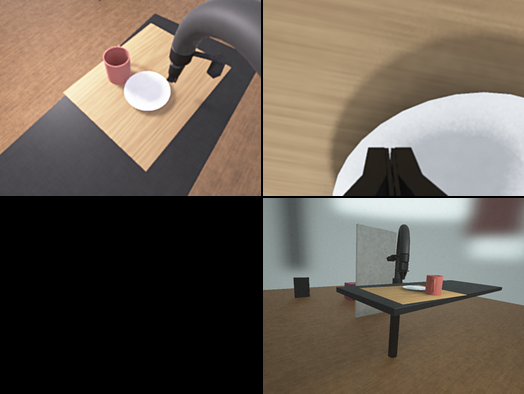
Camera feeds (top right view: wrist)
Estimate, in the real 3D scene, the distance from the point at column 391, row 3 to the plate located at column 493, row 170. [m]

0.121

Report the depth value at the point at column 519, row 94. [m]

0.195

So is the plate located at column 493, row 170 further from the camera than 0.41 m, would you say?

No

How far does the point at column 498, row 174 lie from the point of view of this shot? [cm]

21.5

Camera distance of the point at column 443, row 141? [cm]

20.1

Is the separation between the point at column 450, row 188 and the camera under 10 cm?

No

